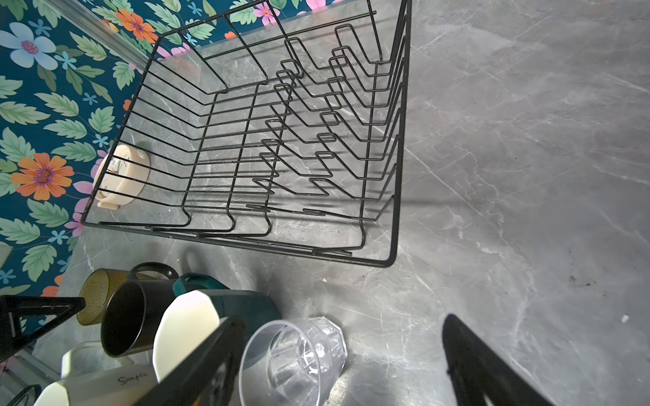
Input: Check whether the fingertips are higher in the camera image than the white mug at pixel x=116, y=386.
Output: yes
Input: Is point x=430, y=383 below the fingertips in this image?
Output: yes
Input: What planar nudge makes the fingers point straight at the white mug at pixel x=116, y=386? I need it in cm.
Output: left: 27.9 centimeters, down: 24.0 centimeters
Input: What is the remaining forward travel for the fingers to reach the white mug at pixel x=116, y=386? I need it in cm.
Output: 9.5 centimeters
